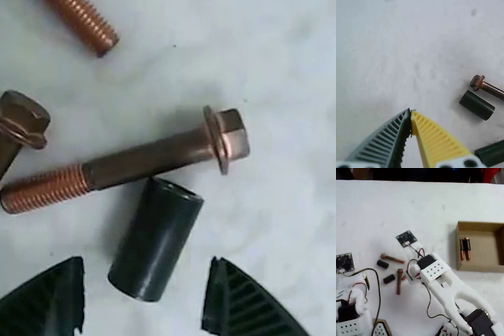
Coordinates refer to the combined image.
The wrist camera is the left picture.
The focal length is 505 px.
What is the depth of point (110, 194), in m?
0.157
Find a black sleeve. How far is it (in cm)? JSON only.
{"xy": [155, 230], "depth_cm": 14.2}
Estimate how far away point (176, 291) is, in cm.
16.3
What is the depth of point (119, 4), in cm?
14.6
